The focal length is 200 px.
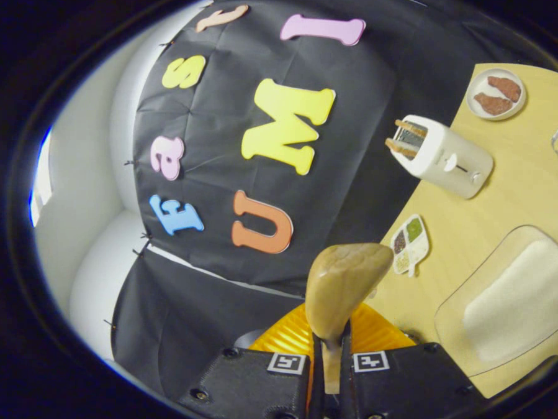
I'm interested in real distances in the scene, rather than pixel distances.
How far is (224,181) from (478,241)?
887 mm

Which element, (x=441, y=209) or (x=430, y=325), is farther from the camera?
(x=441, y=209)

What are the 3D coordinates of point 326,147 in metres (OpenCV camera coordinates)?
(0.156, -0.245, 0.648)

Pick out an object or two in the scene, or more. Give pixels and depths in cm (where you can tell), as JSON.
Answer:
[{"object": "rice container", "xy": [517, 298]}, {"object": "wooden spoon", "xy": [342, 283], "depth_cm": 7.4}]

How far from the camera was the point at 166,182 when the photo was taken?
0.92 m

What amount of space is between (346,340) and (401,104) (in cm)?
70.0

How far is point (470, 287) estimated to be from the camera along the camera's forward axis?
21.1 centimetres

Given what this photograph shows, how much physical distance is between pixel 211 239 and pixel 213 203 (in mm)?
209

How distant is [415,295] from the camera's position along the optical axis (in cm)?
37.4

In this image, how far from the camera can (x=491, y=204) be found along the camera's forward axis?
213mm

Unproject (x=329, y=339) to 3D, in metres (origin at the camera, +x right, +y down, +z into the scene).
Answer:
(0.023, 0.080, 0.084)

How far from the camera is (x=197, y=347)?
3.054 feet

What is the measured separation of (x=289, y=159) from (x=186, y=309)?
1106 mm

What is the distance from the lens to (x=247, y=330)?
94.0cm

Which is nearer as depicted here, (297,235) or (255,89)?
(255,89)

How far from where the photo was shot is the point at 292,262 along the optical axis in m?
0.92

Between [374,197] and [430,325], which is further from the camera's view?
[374,197]

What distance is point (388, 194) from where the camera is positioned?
649mm
